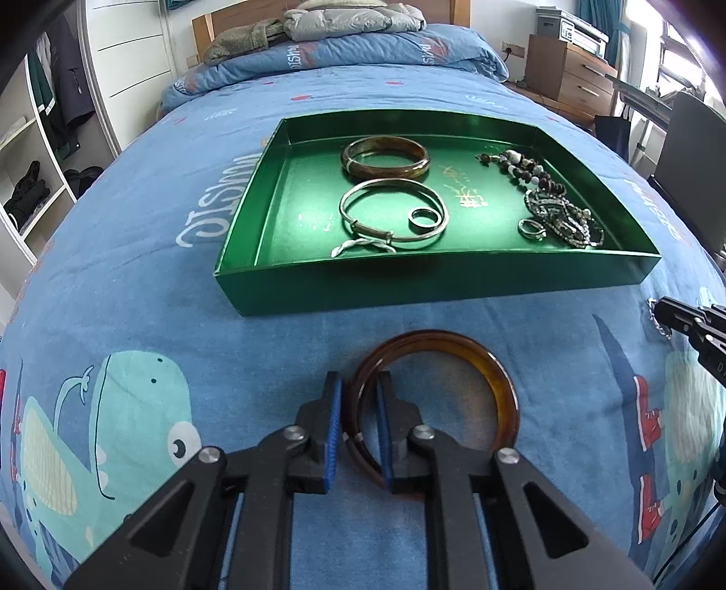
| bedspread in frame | Yes |
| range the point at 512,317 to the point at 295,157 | 23.2 cm |
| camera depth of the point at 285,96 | 45.4 cm |
